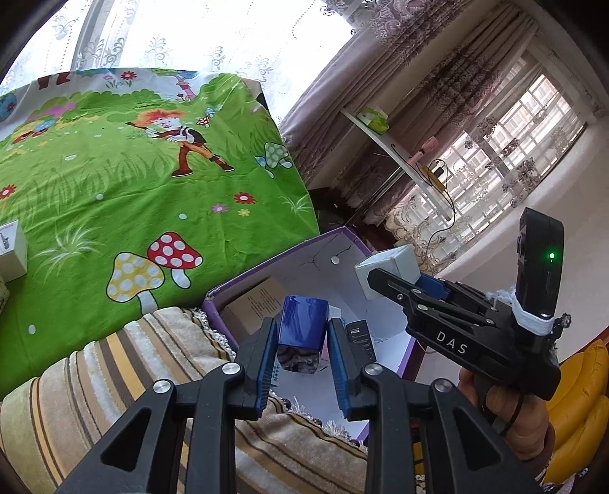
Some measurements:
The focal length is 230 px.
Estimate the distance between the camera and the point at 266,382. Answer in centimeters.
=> approximately 8.1 centimetres
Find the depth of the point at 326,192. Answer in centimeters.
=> approximately 173.0 centimetres
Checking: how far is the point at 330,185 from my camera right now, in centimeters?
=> approximately 171.3 centimetres
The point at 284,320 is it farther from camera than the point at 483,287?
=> no
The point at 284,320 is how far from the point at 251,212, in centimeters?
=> approximately 24.9 centimetres
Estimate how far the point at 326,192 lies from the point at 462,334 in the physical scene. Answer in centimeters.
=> approximately 173.2 centimetres
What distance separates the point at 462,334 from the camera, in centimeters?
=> approximately 10.2 centimetres
